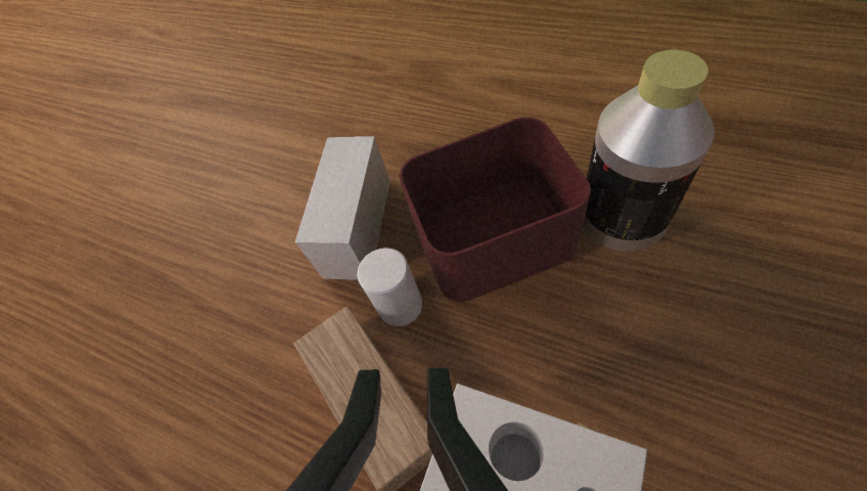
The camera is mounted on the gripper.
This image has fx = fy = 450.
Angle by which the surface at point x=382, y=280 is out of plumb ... 90°
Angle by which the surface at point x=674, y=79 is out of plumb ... 90°
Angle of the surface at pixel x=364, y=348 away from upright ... 90°
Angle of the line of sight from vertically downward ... 33°
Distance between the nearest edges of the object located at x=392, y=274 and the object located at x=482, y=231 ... 0.015 m
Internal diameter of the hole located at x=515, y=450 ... 0.025 m
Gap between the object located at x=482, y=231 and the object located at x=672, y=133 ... 0.009 m
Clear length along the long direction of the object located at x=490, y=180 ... 0.104 m
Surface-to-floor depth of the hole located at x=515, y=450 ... 0.034 m
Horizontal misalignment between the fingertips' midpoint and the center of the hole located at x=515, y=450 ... 0.039 m
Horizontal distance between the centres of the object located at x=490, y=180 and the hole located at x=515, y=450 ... 0.160 m
